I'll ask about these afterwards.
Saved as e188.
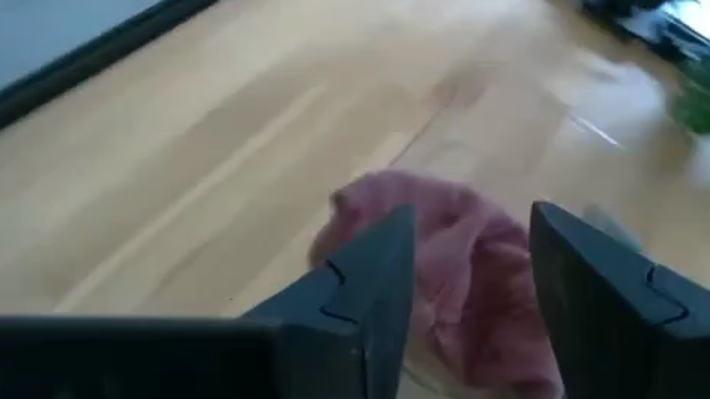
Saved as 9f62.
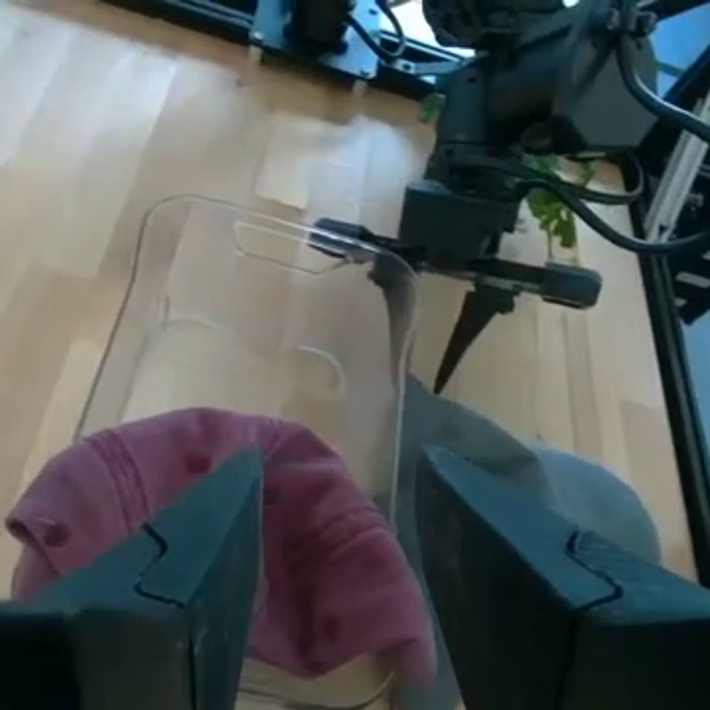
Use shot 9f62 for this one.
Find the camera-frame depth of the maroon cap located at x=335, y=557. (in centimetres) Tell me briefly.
Looks like 26.9 centimeters.

